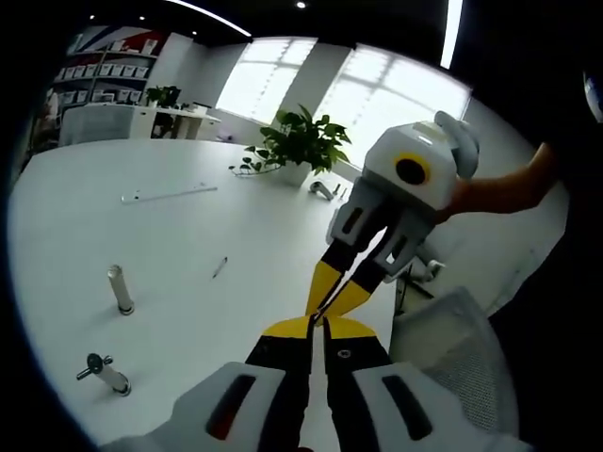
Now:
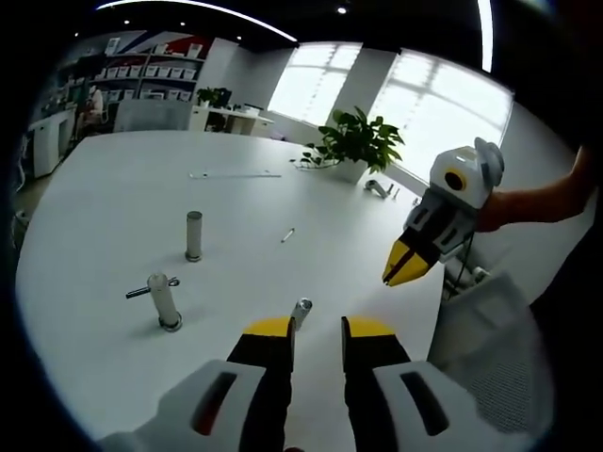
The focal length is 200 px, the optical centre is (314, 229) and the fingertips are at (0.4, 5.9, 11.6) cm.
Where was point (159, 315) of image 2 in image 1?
[109, 384]
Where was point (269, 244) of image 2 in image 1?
[202, 280]
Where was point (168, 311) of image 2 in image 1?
[114, 380]
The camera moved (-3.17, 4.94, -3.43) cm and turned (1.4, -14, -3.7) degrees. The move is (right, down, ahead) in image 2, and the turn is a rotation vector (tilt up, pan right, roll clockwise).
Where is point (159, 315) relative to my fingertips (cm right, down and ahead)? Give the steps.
In image 1: (109, 384)
Lens distortion: too large to triangulate
Depth: about 12.8 cm
Right of the camera: about -14.2 cm
Down from the camera: about 7.9 cm
Offset = (right, down, depth) - fingertips = (-14.2, 7.9, 12.8) - (0.4, 5.9, 11.6) = (-14.6, 2.0, 1.2) cm
Would the fingertips close on that exact spot? no
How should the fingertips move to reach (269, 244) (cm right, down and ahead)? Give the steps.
In image 1: (202, 280)
Lens distortion: too large to triangulate
Depth: about 31.9 cm
Right of the camera = (x - centre x) * depth / focal length = (269 - 314) * 31.9 / 200 = -7.2 cm
Down from the camera = (y - centre y) * depth / focal length = (244 - 229) * 31.9 / 200 = 2.4 cm
Offset = (right, down, depth) - fingertips = (-7.2, 2.4, 31.9) - (0.4, 5.9, 11.6) = (-7.6, -3.5, 20.3) cm
Would the fingertips close on that exact spot? no
